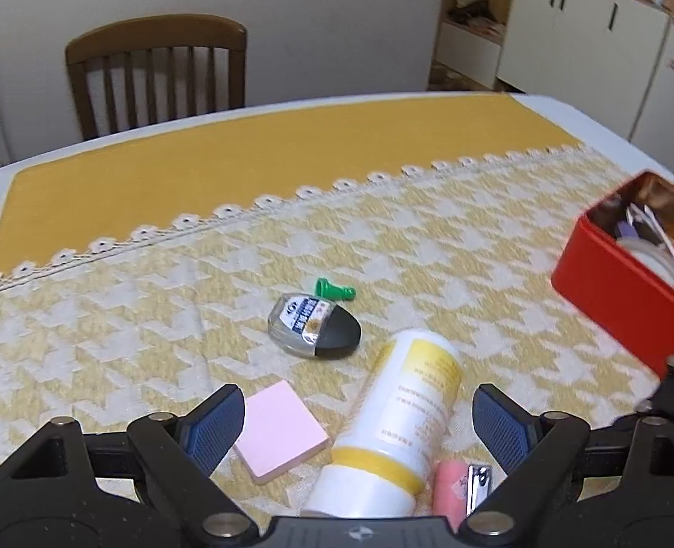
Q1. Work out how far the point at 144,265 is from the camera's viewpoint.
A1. About 30.3 centimeters.

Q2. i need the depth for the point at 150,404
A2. It's 22.7 centimeters away.

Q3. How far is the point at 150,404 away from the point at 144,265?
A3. Roughly 11.4 centimeters.

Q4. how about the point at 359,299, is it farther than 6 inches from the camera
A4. Yes

